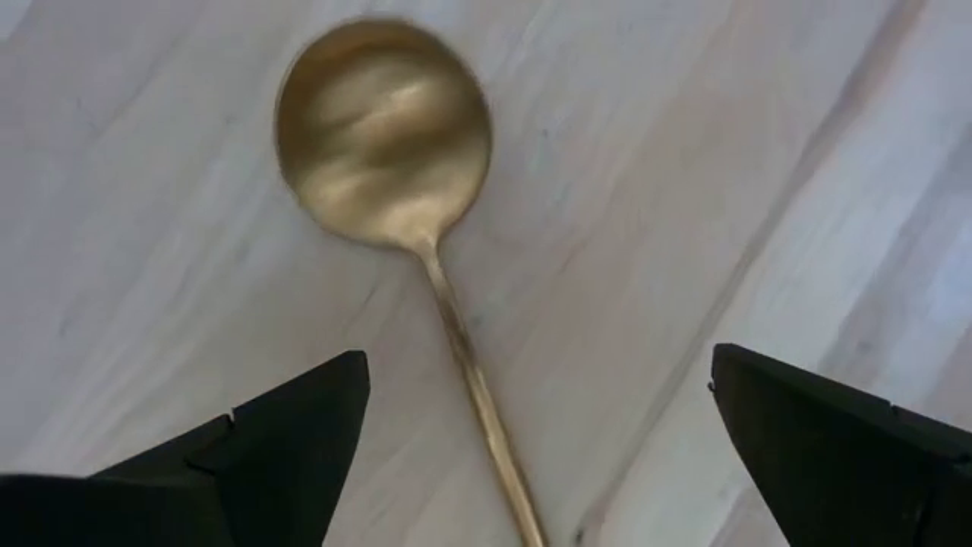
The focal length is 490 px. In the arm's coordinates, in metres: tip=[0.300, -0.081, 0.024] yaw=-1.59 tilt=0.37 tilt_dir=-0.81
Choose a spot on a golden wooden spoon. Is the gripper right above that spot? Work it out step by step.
Golden wooden spoon: pixel (397, 183)
Where the gripper would land: (499, 338)
Gap right in the picture: about -0.029 m
Gap up in the picture: about 0.040 m
Picture right, in the arm's axes = (cos(yaw), sin(yaw)) = (cos(-1.59), sin(-1.59)) = (-0.019, -1.000)
Picture up, in the arm's axes = (-sin(yaw), cos(yaw)) = (1.000, -0.019)
Move = gap right * picture right + gap up * picture up = -0.029 * (-0.019, -1.000) + 0.040 * (1.000, -0.019) = (0.041, 0.028) m
New position = tip + move = (0.300, -0.081) + (0.041, 0.028) = (0.341, -0.053) m
Distance to move = sqrt(0.041^2 + 0.028^2) = 0.050 m
Lined up (within 0.02 m)? 0.050 >= 0.02, so no
